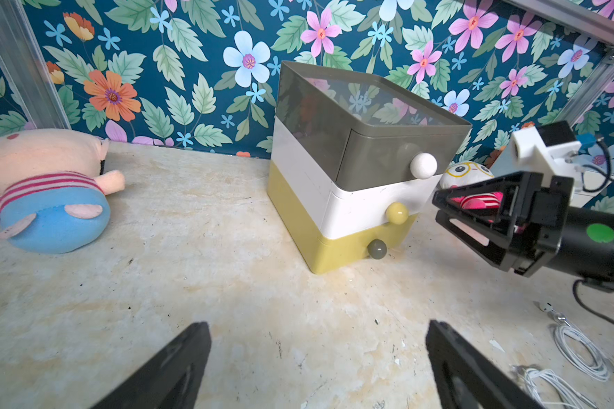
- Forward gap along the gripper's axis between gripper tips and the yellow knob?
(a) 0.204 m
(b) 0.809 m
(c) 0.406 m
- a
- Measured only along the gripper's pointing direction, how far away from the fingertips is the pig plush at (54, 205)?
(a) 0.104 m
(b) 0.068 m
(c) 0.159 m
(d) 0.243 m
- c
- Relative to the gripper, is the pig plush at (54, 205) on the left?
(a) No
(b) Yes
- b
- Are the gripper and the yellow knob aligned to within 0.05 m?
(a) Yes
(b) No
- b
